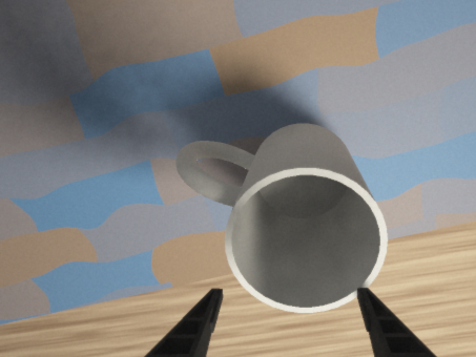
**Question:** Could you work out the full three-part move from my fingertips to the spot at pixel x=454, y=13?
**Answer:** 99 mm to the right, 123 mm up and 105 mm forward

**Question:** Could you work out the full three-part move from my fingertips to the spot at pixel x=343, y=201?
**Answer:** 36 mm to the right, 6 mm up and 96 mm forward

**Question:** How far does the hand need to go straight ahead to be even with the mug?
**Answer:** 102 mm

